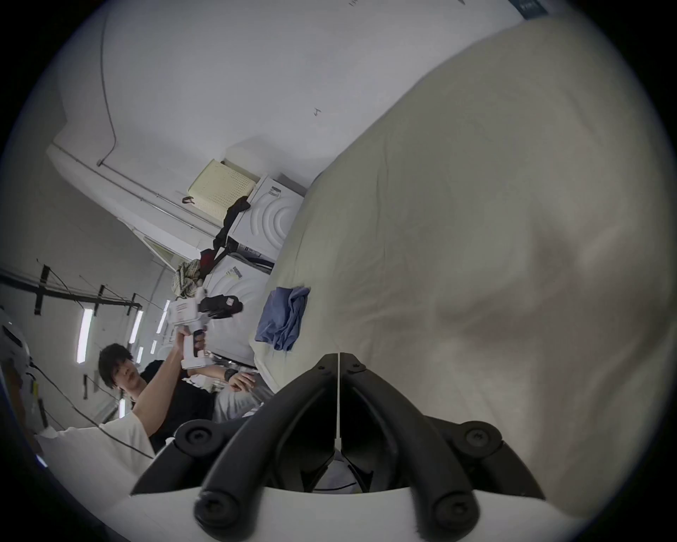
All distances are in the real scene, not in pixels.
[INFO] Euclidean distance pixel x=411, y=329 to pixel x=355, y=157: 69.4 cm
[INFO] deeper object, pixel x=369, y=377 vs pixel x=384, y=134: pixel x=384, y=134
[INFO] pixel x=239, y=341 distance from viewpoint: 101.0 cm
[INFO] distance from pixel x=239, y=341 to pixel x=248, y=278: 37.1 cm
[INFO] pixel x=355, y=157 depth from viewpoint: 68.5 cm
[INFO] camera range to pixel x=248, y=278: 111.3 cm
